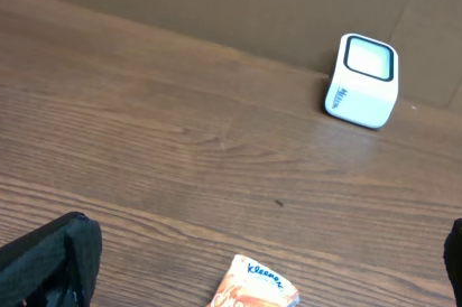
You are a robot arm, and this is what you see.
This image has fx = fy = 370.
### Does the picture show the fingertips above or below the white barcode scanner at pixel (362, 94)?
Below.

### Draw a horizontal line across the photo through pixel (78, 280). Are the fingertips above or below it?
Above.

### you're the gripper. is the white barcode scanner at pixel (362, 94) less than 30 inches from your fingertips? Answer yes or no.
Yes.

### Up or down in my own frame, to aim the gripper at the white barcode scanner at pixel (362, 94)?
Down.

